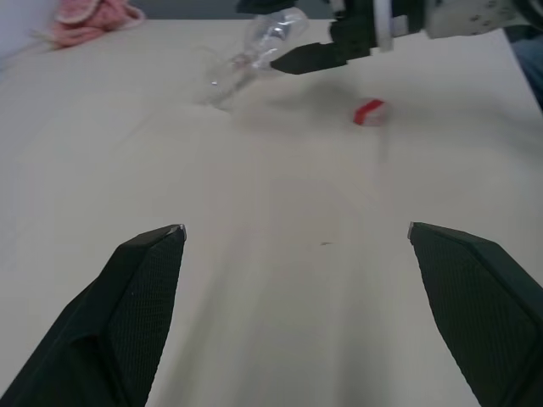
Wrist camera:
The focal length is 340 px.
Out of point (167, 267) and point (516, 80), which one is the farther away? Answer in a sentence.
It would be point (516, 80).

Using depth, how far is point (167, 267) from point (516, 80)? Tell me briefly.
roughly 48.1 centimetres

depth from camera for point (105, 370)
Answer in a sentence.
The depth is 5.9 centimetres.

